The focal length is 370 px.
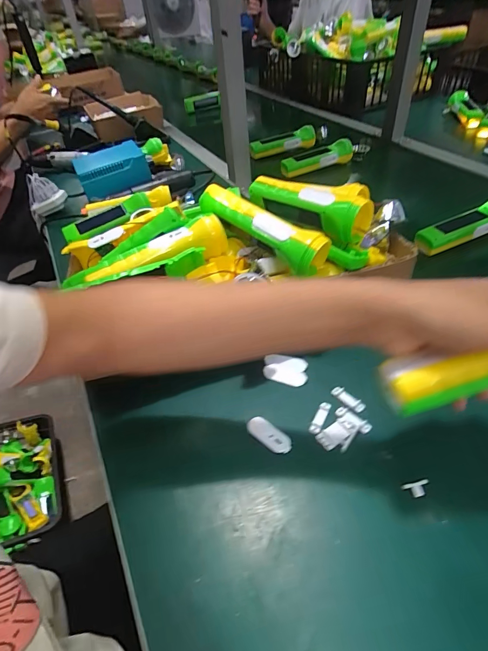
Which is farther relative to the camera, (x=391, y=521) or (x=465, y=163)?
(x=465, y=163)

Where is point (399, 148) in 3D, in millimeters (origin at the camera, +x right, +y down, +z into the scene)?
(413, -471, 980)

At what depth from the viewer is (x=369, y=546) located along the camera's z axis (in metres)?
0.302

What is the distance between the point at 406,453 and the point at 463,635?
0.135 metres

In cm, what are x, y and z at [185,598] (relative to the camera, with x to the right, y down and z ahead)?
(-4.6, 21.6, 29.0)

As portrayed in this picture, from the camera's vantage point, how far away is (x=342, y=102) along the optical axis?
123.0 centimetres

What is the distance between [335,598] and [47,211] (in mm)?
827

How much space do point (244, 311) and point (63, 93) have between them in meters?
1.511

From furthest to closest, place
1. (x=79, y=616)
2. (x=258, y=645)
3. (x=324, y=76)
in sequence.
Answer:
(x=324, y=76) → (x=79, y=616) → (x=258, y=645)

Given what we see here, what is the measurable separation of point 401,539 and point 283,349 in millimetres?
186

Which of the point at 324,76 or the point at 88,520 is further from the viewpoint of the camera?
the point at 324,76

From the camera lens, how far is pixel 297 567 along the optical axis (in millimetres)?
296

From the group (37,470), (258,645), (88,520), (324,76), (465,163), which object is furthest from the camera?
(324,76)

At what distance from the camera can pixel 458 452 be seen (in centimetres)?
34.5

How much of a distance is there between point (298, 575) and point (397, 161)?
1029mm

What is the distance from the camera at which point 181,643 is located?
10.70 inches

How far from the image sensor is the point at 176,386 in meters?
0.436

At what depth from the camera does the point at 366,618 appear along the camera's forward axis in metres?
0.268

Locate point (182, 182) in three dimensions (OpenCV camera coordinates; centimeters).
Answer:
(-13.4, -31.3, 80.7)

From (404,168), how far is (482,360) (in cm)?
91.6

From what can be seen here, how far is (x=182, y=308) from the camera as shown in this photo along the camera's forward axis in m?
0.285

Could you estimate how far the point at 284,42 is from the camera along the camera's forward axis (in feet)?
4.370

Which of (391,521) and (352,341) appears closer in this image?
(352,341)
